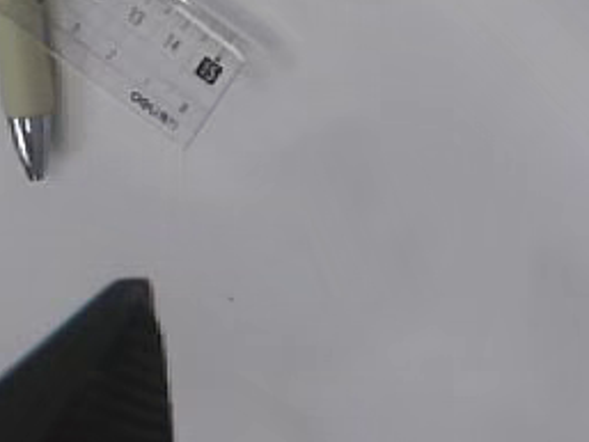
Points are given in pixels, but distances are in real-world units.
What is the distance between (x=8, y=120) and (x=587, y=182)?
0.446 feet

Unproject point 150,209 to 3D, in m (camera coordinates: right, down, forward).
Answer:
(-0.034, -0.003, 0.283)

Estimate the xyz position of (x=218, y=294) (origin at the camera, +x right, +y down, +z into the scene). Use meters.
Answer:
(-0.018, 0.018, 0.286)

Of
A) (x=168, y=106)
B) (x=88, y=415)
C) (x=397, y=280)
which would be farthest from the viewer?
(x=397, y=280)

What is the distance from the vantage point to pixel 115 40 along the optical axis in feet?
0.835

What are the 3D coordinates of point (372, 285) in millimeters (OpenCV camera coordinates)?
(19, 16, 278)

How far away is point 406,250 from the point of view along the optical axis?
0.896 ft

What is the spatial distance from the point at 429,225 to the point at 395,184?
0.013 m

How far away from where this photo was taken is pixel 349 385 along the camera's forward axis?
287 millimetres

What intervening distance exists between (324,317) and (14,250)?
0.077 metres

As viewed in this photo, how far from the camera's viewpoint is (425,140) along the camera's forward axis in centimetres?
26.4

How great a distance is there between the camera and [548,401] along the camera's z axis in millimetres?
278

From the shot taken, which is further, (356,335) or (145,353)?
(356,335)

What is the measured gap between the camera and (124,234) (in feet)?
0.939

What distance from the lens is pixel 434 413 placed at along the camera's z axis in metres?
0.285

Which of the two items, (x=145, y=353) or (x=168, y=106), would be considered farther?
(x=168, y=106)

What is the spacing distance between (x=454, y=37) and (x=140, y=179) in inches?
3.29

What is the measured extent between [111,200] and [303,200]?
4.7cm

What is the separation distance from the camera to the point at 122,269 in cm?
28.9

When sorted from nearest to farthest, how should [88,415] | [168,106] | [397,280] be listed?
[88,415] < [168,106] < [397,280]

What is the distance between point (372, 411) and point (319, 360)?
0.018m

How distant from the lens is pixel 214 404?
11.65 inches

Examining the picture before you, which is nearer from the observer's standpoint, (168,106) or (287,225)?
(168,106)
